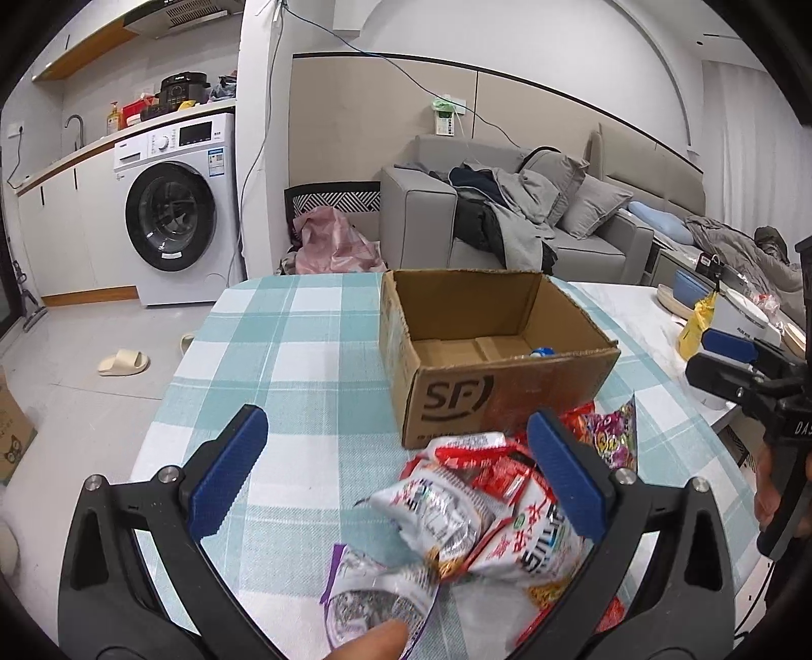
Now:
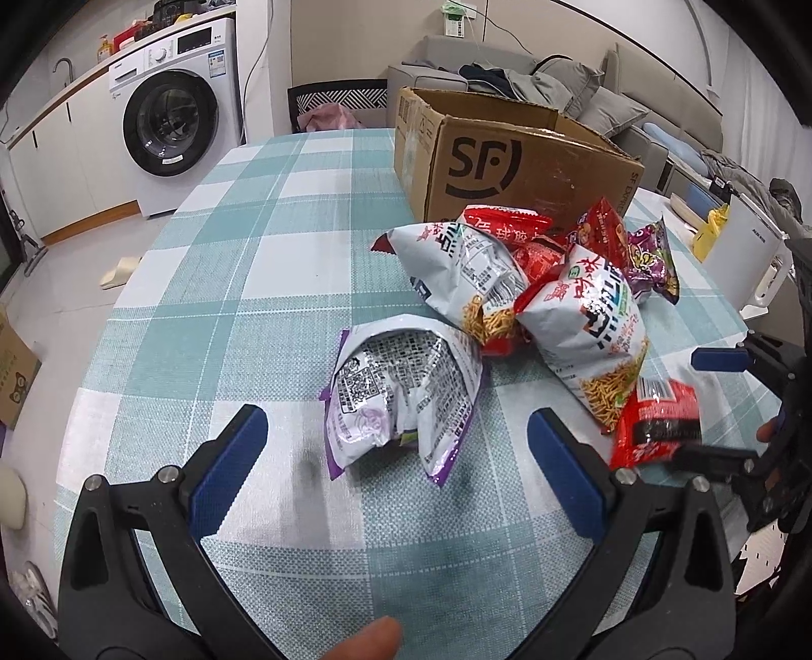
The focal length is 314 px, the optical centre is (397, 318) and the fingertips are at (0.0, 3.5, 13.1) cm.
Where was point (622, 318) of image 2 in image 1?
[554, 555]
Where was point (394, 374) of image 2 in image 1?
[371, 604]
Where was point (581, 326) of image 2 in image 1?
[517, 568]
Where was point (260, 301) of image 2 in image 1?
[265, 509]
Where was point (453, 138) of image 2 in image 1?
[427, 384]
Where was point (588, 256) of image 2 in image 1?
[537, 500]
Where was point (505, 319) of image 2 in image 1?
[454, 566]
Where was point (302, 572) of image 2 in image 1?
out of view
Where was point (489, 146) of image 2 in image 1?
[462, 385]
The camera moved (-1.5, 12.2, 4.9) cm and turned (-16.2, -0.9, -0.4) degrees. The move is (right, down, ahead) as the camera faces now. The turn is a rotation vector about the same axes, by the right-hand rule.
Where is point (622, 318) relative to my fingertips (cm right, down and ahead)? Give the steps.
Same point in image 1: (554, 555)
Lens distortion: too large to triangulate
Estimated depth ≈ 14.5 cm
Right of the camera ≈ 12.8 cm
Down from the camera ≈ 0.0 cm
Offset = (right, down, depth) − fingertips = (12.8, 0.0, 14.5) − (0.0, 3.5, 13.1) = (12.8, -3.5, 1.4) cm
Is that point where the fingertips would close? no
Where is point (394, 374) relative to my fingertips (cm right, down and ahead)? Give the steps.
Same point in image 1: (371, 604)
Lens distortion: too large to triangulate
Estimated depth ≈ 14.2 cm
Right of the camera = (x − centre x) × depth / focal length = (394 − 397) × 14.2 / 314 = -0.1 cm
Down from the camera = (y − centre y) × depth / focal length = (374 − 318) × 14.2 / 314 = 2.5 cm
Offset = (right, down, depth) − fingertips = (-0.1, 2.5, 14.2) − (0.0, 3.5, 13.1) = (-0.1, -1.0, 1.1) cm
Is that point where the fingertips would close? maybe
